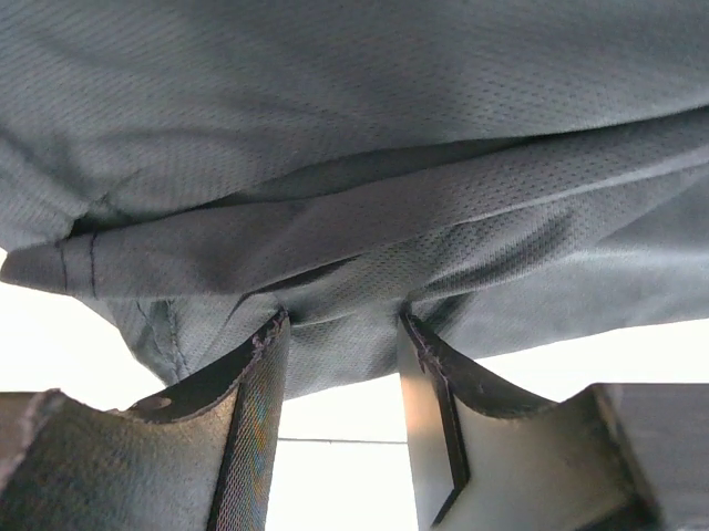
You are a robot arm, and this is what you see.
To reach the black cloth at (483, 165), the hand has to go right.
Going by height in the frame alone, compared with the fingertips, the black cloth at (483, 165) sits higher.
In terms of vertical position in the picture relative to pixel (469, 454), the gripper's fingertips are further up.
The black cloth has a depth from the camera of 10 cm.
